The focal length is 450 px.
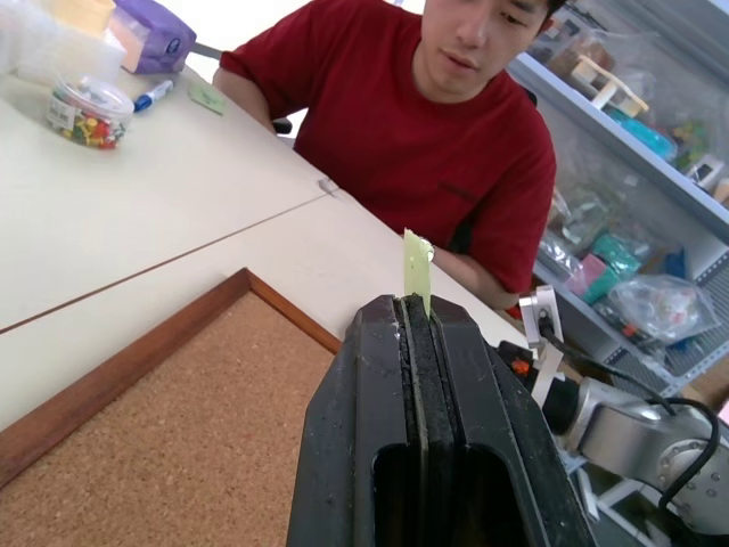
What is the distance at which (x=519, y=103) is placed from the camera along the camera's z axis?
744mm

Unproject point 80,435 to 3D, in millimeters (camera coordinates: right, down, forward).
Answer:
(-124, 69, 193)

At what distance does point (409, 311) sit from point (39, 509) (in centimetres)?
17.3

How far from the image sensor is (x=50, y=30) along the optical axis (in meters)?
0.392

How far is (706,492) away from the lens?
306mm

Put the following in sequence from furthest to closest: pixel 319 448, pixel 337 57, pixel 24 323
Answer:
pixel 337 57
pixel 24 323
pixel 319 448

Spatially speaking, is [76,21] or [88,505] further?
[76,21]

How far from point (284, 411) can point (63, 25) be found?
39.9 cm

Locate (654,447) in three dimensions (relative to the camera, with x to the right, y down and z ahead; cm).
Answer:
(20.8, 12.3, 32.0)

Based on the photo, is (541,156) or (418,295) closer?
(418,295)

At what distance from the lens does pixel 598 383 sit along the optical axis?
0.357 meters

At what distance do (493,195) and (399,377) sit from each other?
2.504 feet

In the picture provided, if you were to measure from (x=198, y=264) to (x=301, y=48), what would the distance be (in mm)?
566

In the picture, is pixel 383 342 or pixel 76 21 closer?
pixel 383 342

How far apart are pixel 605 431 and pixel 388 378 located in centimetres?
33.7

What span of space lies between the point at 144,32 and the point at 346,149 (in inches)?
13.60

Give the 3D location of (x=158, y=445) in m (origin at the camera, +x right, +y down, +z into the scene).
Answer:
(-0.098, 0.080, 0.212)

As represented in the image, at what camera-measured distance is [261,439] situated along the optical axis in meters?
0.250

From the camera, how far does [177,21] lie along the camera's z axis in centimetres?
58.7

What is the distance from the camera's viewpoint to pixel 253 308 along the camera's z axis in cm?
33.6

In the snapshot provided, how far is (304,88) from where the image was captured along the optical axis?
2.642 feet

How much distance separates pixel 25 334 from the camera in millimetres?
226

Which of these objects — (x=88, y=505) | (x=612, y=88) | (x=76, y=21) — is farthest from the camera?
(x=612, y=88)
